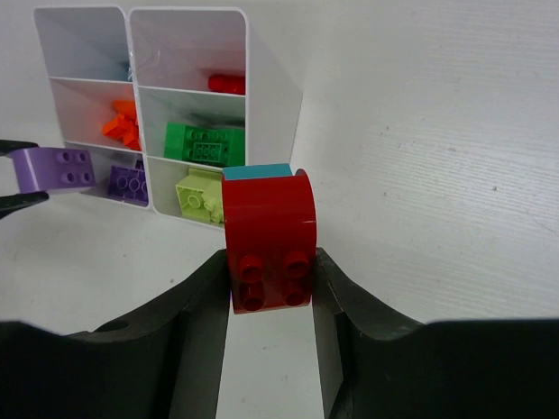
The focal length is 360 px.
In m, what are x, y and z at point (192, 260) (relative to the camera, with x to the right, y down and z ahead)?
(-0.092, 0.055, 0.380)

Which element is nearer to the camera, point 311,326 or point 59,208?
point 311,326

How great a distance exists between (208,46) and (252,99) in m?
0.078

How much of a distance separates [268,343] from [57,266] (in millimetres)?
293

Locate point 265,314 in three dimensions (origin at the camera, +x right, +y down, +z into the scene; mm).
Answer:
(-14, 104, 350)

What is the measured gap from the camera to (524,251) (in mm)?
276

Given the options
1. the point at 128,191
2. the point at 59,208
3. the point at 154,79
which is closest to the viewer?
the point at 154,79

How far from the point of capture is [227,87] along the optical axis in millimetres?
345

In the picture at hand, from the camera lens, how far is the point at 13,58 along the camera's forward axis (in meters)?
0.484

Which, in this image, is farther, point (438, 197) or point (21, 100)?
point (21, 100)

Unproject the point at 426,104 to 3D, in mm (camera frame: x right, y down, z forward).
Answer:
(126, -91, 304)

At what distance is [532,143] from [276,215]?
0.257 metres

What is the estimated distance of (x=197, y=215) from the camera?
12.72 inches

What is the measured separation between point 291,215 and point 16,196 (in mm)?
227

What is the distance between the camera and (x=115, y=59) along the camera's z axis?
1.165 ft

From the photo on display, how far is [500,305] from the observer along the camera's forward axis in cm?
28.1

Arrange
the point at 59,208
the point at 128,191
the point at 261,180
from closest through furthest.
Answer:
the point at 261,180 → the point at 128,191 → the point at 59,208

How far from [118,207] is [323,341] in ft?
1.235

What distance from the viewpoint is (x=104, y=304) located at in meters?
0.421

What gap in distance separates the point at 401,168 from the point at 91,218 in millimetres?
358

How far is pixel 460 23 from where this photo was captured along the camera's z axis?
296 millimetres

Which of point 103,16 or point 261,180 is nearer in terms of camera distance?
point 261,180

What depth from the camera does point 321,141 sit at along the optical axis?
0.335m
